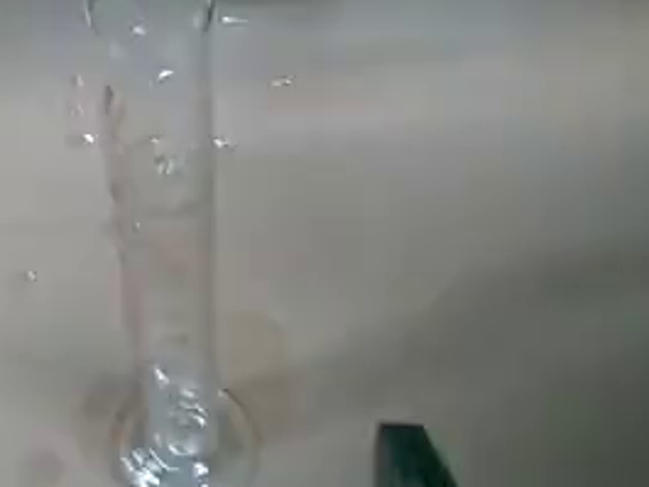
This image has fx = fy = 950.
The picture puts the surface at (566, 77) at a depth of 557 mm.
The picture puts the surface at (390, 373) at a depth of 436 mm.
The picture puts the surface at (33, 255) at a depth of 455 mm.
